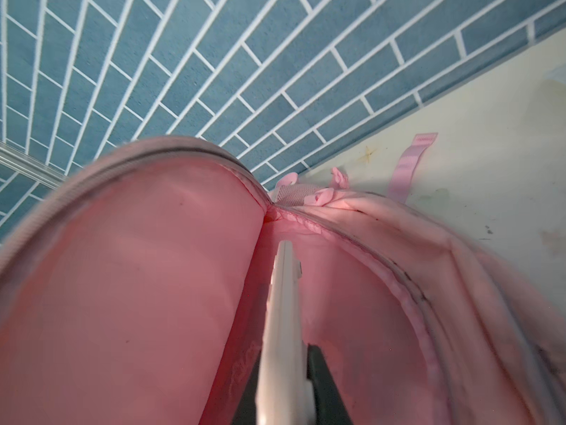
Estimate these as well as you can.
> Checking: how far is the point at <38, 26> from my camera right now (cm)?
37.1
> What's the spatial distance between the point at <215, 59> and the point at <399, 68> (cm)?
26.3
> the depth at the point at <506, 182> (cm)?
21.9
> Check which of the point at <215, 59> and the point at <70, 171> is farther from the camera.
point at <70, 171>
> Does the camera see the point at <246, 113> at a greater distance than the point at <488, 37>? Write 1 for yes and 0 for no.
1
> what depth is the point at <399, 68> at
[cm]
33.6
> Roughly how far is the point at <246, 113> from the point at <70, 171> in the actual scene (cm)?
54.2
